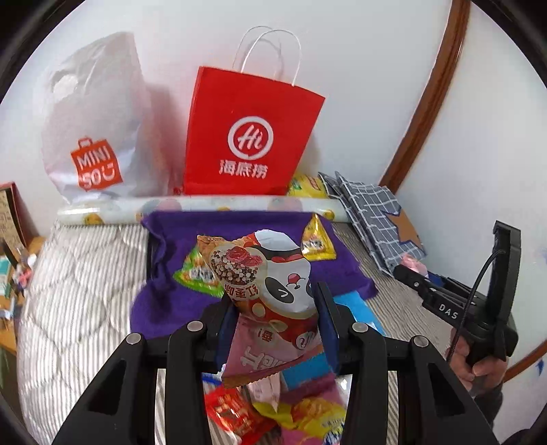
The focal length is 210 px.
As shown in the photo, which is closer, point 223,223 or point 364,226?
point 223,223

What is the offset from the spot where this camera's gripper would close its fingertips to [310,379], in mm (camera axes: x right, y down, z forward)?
(32, 106, 35)

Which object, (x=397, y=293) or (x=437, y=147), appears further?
(x=437, y=147)

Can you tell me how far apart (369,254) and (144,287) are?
44.1 centimetres

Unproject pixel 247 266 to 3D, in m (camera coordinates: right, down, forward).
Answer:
(-0.014, 0.015, 0.095)

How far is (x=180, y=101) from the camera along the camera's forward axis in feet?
1.086

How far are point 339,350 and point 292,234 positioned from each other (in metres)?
0.351

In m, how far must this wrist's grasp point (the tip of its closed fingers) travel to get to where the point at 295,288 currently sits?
0.035

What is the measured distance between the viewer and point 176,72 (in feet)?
0.932

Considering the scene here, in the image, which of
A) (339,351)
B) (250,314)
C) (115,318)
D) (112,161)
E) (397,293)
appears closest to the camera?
(339,351)

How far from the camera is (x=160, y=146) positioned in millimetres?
319

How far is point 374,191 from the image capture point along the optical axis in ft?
2.001

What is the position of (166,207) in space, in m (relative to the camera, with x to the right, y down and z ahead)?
(-0.185, -0.043, 0.313)

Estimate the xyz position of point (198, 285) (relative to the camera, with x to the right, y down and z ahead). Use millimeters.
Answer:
(-105, 69, 257)

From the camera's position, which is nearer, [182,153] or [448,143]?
[182,153]

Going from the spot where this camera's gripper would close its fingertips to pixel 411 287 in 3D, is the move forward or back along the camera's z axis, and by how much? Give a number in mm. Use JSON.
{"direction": "forward", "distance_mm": 62}

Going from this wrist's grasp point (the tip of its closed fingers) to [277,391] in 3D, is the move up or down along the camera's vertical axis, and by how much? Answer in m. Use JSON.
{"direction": "down", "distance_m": 0.104}

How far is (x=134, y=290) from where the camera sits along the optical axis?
9.06 inches

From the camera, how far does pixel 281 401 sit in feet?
0.498

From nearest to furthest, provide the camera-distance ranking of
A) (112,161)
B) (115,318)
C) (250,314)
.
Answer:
(250,314) → (115,318) → (112,161)

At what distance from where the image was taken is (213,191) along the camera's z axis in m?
0.403

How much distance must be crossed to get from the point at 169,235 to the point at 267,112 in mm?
270

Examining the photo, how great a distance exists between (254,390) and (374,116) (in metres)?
0.692

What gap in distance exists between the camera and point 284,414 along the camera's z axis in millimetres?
141

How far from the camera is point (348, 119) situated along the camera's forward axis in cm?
50.3

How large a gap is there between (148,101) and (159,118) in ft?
0.295

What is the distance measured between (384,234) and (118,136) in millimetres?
596
